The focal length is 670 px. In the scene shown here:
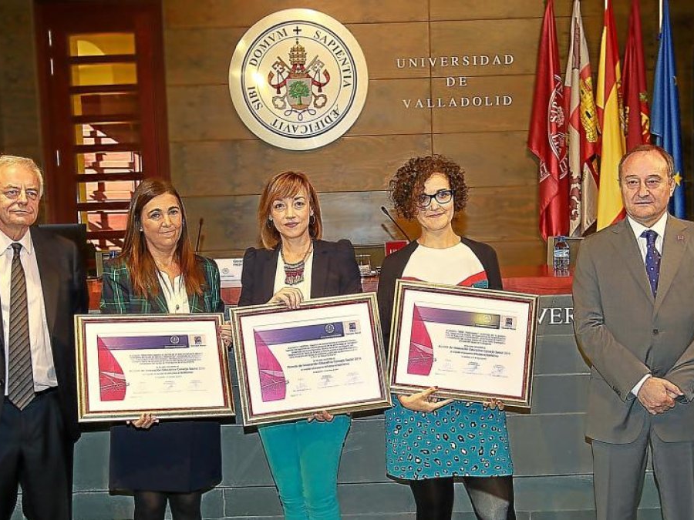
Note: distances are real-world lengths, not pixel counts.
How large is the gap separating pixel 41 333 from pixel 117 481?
0.52 m

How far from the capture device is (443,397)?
6.84ft

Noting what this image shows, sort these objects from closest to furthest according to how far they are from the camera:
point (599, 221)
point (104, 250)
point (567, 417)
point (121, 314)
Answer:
point (121, 314) < point (567, 417) < point (599, 221) < point (104, 250)

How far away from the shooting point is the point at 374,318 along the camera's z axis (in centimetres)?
208

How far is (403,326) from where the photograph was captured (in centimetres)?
208

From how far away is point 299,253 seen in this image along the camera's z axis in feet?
7.18

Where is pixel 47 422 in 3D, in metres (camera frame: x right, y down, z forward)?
(-0.93, 0.50, 2.05)

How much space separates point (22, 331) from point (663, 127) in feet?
12.7

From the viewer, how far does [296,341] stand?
2.06 m

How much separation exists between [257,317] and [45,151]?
365 centimetres

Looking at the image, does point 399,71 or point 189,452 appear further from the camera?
point 399,71

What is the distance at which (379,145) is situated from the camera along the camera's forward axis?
16.2 ft

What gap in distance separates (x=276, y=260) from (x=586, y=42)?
333cm

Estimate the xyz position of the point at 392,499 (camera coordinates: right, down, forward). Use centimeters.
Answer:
(19, 103, 287)

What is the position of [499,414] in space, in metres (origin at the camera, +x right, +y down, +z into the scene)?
(0.49, 0.50, 2.17)

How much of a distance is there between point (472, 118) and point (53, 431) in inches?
148

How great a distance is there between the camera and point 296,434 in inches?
83.2

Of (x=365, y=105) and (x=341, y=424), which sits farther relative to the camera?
(x=365, y=105)

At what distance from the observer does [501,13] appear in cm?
490

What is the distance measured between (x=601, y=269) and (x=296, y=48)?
325cm

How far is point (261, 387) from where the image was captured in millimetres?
2048

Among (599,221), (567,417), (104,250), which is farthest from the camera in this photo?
(104,250)

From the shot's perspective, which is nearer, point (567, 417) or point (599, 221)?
point (567, 417)
